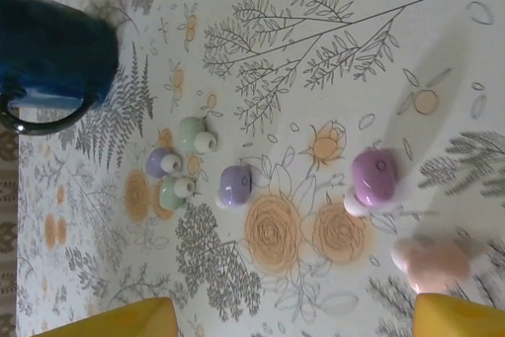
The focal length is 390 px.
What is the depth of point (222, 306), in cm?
22.1
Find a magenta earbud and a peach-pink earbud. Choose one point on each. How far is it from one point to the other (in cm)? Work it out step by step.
Magenta earbud: at (375, 175), depth: about 14.2 cm
Peach-pink earbud: at (431, 264), depth: about 13.4 cm
Offset across the image: about 3.6 cm
Depth offset = 14.2 - 13.4 = 0.8 cm
Distance = sqrt(offset across the image^2 + depth offset^2) = sqrt(3.6^2 + 0.8^2) = 3.7 cm
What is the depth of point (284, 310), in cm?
18.9
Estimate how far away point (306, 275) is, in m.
0.180
